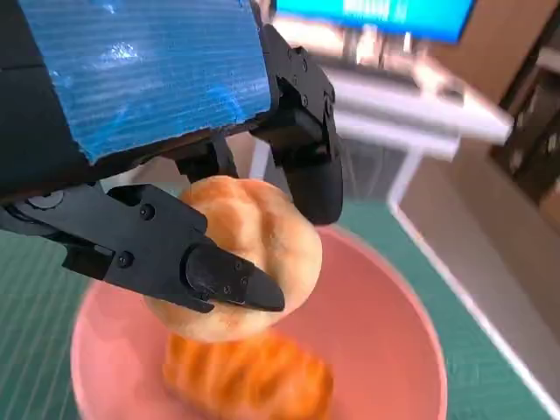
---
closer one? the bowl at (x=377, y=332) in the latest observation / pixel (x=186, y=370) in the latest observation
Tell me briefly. Pixel (x=186, y=370) in the latest observation, I think.
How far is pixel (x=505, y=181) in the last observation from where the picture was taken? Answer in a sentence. It's about 108.3 inches away.
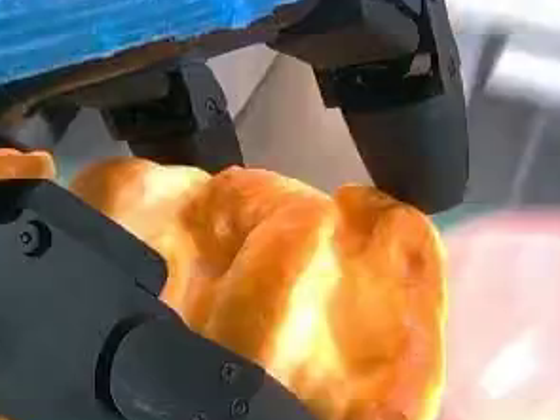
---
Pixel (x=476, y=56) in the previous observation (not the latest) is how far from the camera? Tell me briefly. 105.7 inches or so.
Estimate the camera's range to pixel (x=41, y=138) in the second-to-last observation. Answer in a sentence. I'd say 1.9 inches.
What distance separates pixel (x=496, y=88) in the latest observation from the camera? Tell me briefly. 48.5 inches.
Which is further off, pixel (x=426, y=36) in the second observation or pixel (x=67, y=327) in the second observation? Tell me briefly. Pixel (x=426, y=36) in the second observation, I'd say.
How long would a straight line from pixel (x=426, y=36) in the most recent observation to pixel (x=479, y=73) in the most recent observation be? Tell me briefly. ~41.4 inches
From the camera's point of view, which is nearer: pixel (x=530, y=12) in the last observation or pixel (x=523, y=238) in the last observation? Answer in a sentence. It looks like pixel (x=523, y=238) in the last observation is nearer.
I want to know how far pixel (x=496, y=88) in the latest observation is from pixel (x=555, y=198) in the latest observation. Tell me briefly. Straight line: 9.9 inches.
